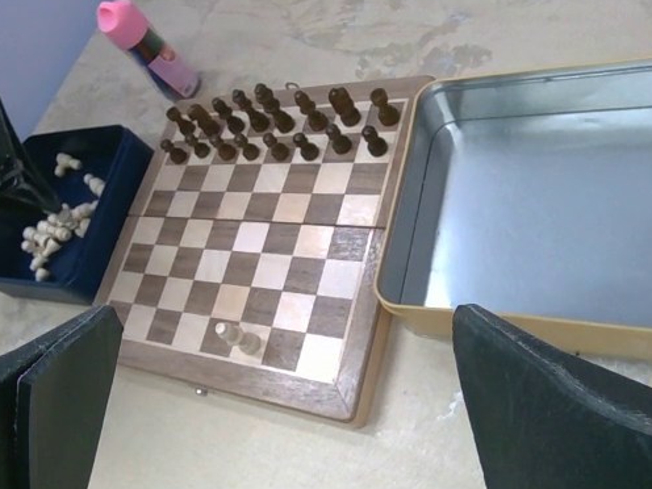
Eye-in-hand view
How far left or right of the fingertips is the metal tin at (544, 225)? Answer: 178 mm to the right
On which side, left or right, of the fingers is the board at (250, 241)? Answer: left
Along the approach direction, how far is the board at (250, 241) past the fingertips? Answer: 232 mm
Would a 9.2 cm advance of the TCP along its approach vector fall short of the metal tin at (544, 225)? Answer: yes
